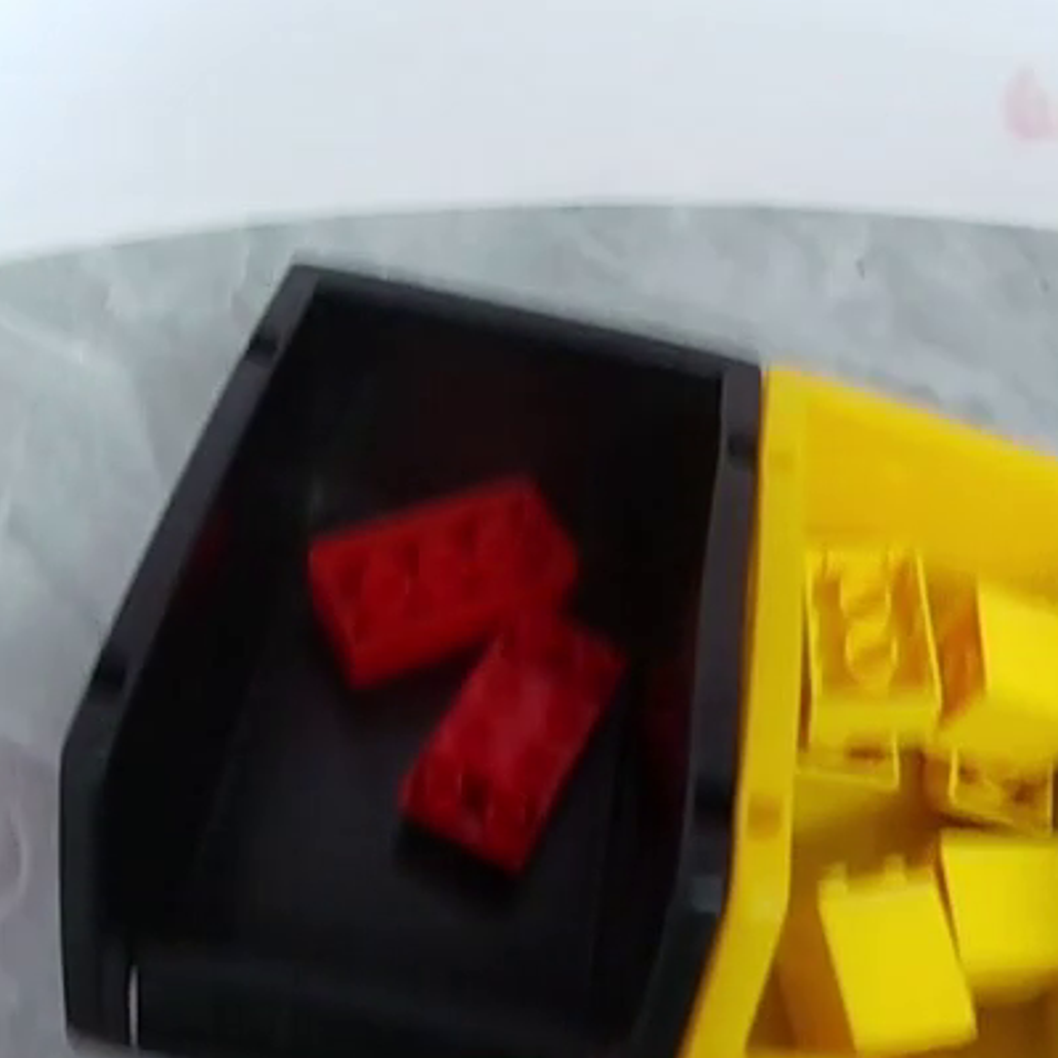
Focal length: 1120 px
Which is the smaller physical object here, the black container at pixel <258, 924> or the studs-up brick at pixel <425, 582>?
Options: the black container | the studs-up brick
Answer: the studs-up brick
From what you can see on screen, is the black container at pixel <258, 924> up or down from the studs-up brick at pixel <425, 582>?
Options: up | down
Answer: down
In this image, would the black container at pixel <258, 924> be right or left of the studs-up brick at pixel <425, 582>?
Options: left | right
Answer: left
